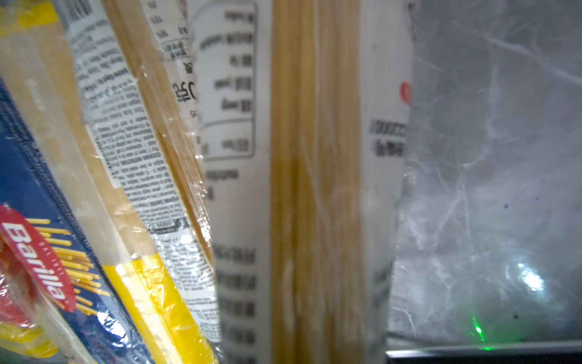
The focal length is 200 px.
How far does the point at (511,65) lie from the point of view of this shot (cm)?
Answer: 10.0 cm
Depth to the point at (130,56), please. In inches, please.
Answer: 3.4 in
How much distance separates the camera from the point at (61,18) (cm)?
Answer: 8.6 cm
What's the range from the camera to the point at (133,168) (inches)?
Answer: 4.0 in
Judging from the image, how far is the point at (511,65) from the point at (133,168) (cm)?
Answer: 19.1 cm
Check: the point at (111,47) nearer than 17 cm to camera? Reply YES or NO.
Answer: YES
